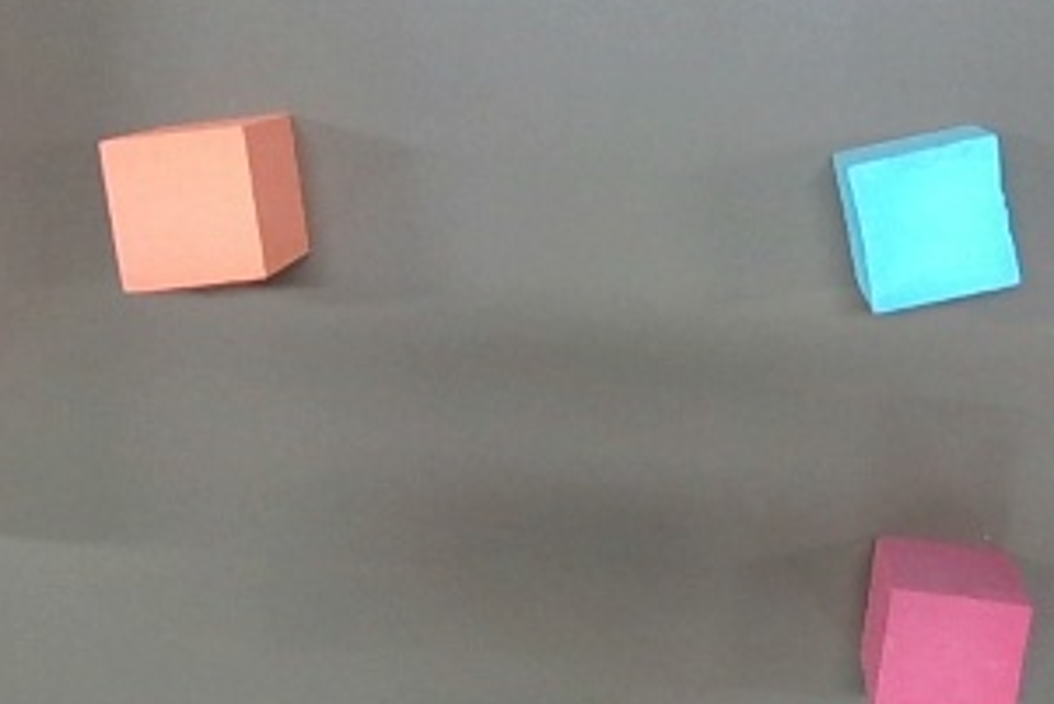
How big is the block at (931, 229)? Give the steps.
Real span ~ 6.4 cm
Edges: (913, 136), (945, 298)
Apparent span = sqrt((945 - 913)**2 + (298 - 136)**2) = 165 px
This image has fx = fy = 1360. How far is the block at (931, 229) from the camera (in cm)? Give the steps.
Distance from the camera = focal length * real span / apparent span = 1360 * 6.4 / 165 = 52.8 cm
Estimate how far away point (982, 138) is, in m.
0.516
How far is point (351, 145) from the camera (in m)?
0.591
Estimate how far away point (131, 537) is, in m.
0.628
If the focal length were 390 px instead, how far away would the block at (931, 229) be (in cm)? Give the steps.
Distance from the camera = focal length * real span / apparent span = 390 * 6.4 / 165 = 15.1 cm
